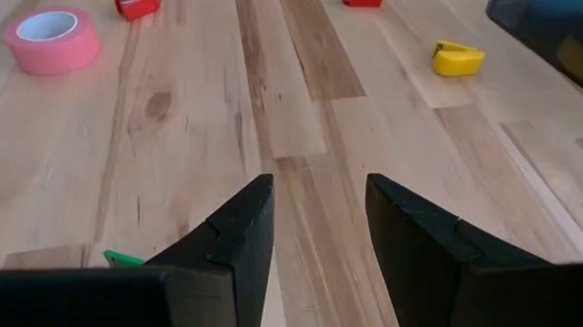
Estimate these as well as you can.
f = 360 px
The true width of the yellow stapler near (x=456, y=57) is 3.9 cm.
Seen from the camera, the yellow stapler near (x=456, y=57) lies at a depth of 29.3 cm.
